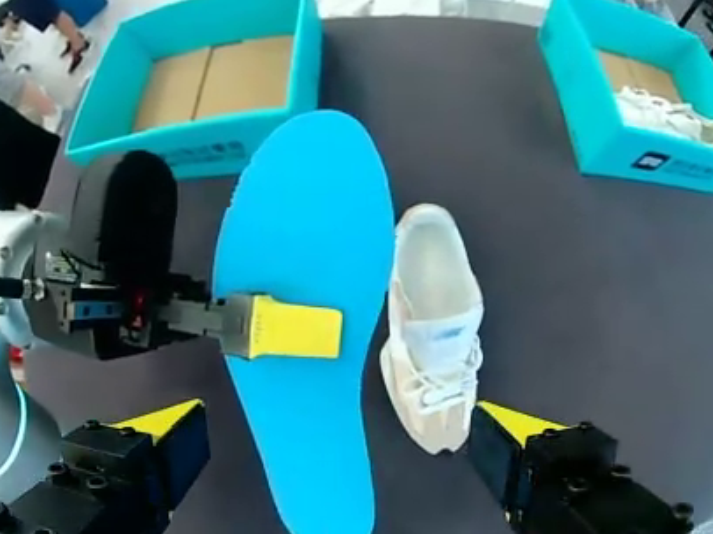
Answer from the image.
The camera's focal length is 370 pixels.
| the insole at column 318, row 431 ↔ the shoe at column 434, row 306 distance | 25 centimeters. |
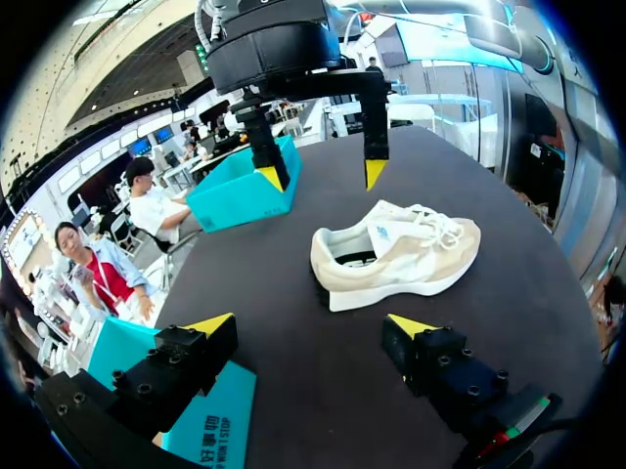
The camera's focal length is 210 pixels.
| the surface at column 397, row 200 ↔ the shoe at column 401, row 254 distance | 27 centimeters. |
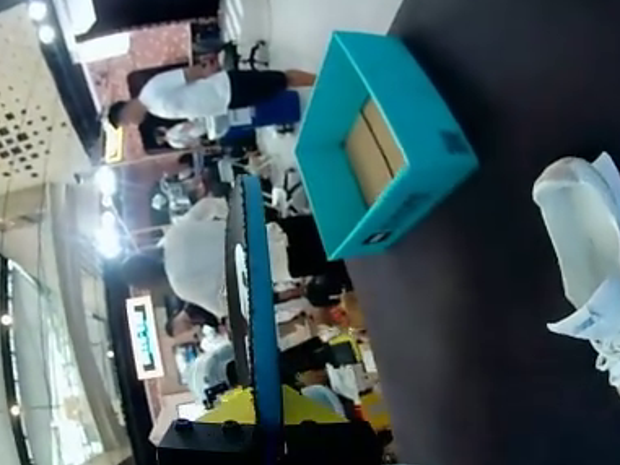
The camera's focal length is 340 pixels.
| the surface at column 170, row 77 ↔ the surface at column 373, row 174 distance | 178 centimeters. |
